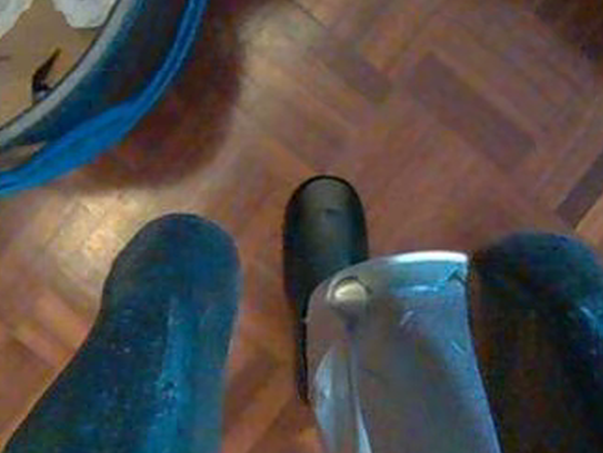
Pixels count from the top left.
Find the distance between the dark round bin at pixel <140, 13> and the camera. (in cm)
37.2 centimeters
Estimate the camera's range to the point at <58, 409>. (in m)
0.063 meters
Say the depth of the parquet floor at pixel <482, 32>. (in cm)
64.2 centimeters
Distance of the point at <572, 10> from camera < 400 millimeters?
No
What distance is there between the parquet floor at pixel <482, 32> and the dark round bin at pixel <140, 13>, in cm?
36.4 centimeters
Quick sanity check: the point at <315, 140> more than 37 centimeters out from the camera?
Yes
